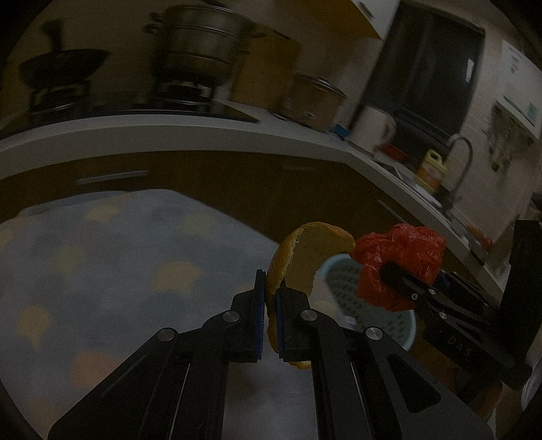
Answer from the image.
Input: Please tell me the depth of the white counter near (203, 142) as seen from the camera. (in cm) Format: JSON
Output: {"estimate_cm": 36.8}
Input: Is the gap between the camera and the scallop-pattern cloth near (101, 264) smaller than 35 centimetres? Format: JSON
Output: {"estimate": true}
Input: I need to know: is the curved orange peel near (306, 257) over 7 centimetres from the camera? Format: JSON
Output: {"estimate": true}
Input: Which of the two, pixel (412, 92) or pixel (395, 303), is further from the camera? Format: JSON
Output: {"estimate": "pixel (412, 92)"}
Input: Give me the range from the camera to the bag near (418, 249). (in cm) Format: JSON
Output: {"estimate_cm": 13.3}
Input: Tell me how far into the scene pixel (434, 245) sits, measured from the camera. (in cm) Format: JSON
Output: {"estimate_cm": 12.8}
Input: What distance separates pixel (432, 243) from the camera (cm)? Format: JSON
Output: {"estimate_cm": 12.9}
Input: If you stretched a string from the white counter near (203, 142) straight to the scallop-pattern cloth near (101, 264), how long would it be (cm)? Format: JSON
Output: {"estimate_cm": 28.7}
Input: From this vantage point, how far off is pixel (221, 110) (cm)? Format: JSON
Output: {"estimate_cm": 49.4}
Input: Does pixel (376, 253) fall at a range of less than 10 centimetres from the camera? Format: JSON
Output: {"estimate": false}
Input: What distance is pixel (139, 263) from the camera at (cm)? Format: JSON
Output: {"estimate_cm": 20.3}
